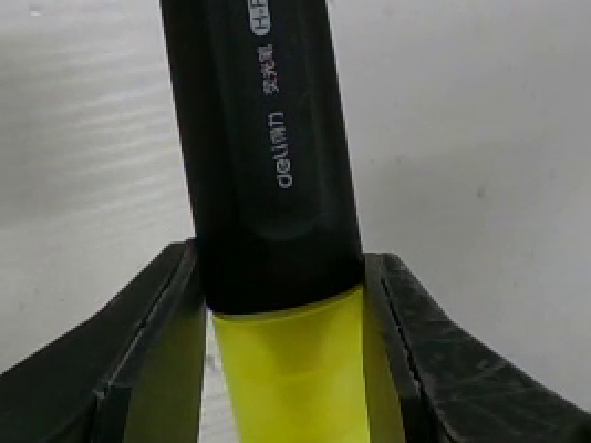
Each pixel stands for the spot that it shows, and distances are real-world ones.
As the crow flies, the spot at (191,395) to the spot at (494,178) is 21.5 centimeters.
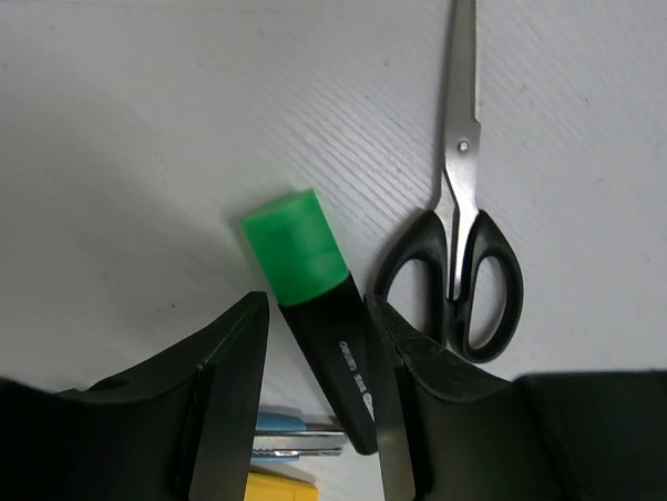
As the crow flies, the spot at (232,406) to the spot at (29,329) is 8.5 centimeters.
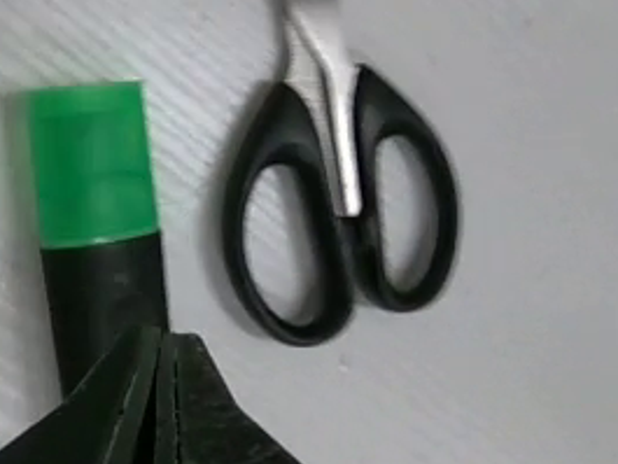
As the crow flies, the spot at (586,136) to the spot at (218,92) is 11.2 centimeters.
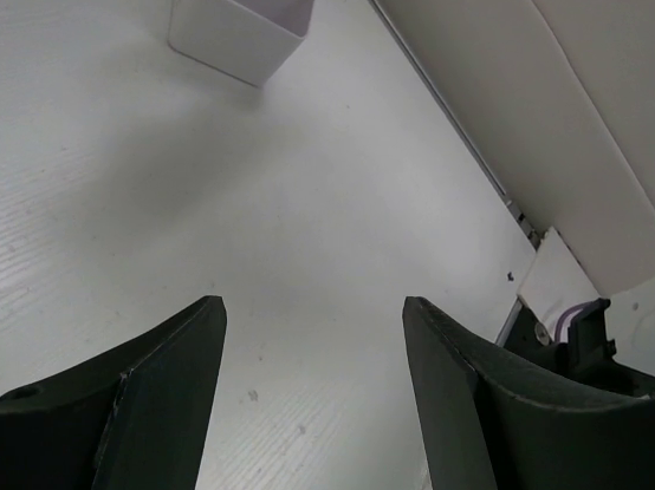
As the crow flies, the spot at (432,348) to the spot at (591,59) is 61.9 centimeters.
